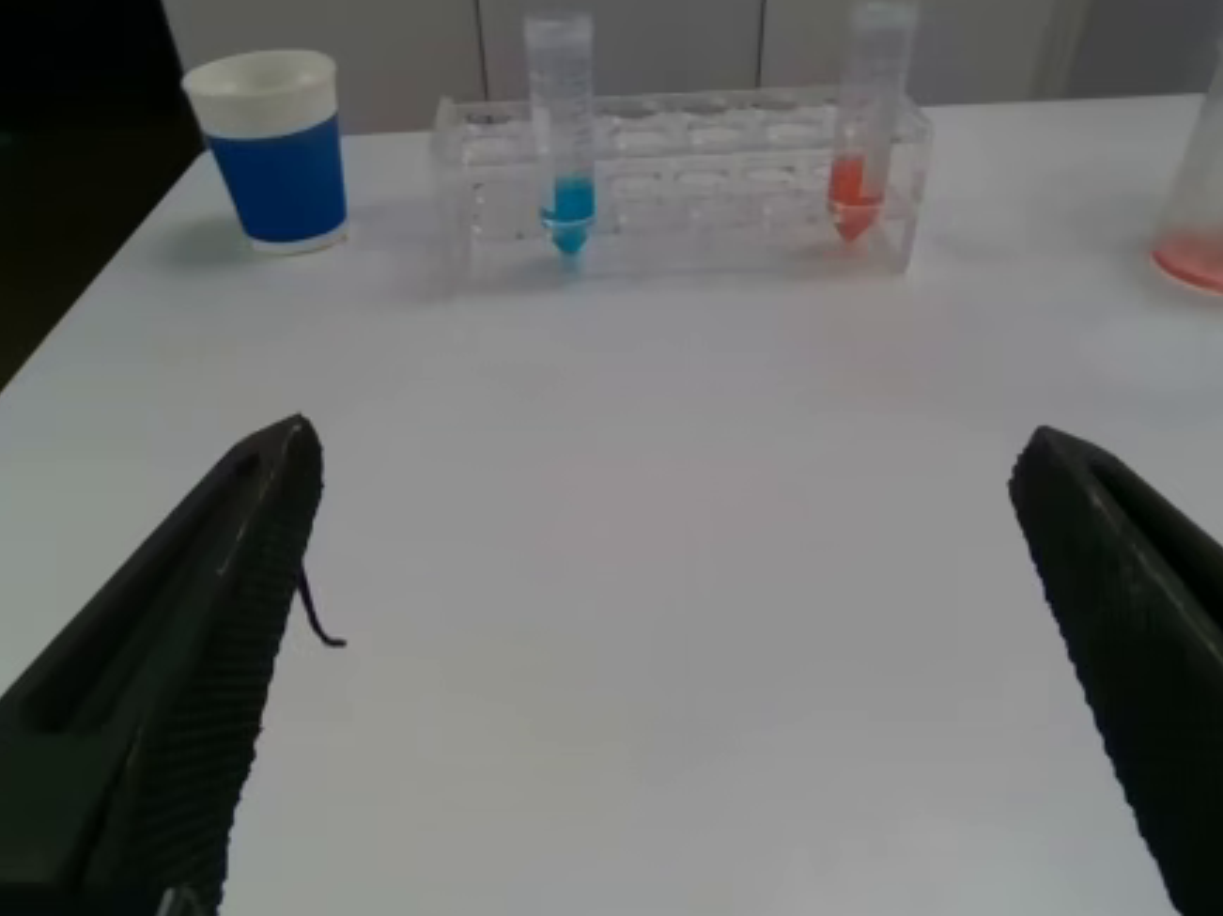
**What gripper opening do I need for the blue-banded paper cup, in centimeters? Return JSON.**
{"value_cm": 6.4}

**I'm curious how long the blue-banded paper cup is. Give it in centimeters. Return JSON.**
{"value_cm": 10.4}

